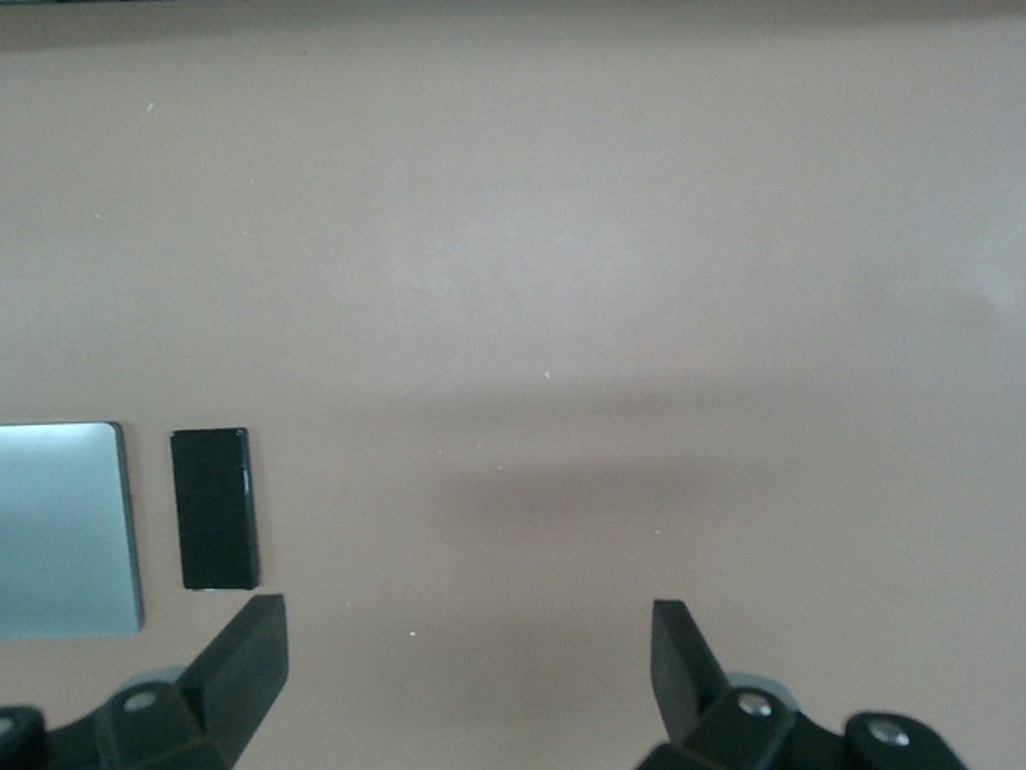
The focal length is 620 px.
In a horizontally flipped copy of this photo, which side of the phone would the laptop be on: right or left? Right.
Relative to the laptop, is the camera's pointing error a leftward one? No.
Would the test x > width / 2 evaluate to true for the phone? No.
